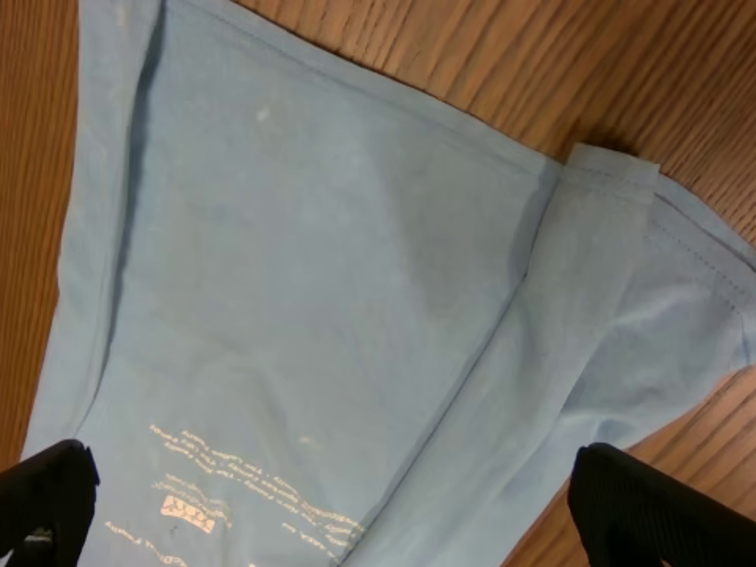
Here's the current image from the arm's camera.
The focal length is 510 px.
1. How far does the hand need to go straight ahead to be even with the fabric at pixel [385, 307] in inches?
6.1 inches
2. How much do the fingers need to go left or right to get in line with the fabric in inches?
right by 1.0 inches
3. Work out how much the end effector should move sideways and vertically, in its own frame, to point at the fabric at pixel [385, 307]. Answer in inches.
right by 1.0 inches / down by 1.9 inches
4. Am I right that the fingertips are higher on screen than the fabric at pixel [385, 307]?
no
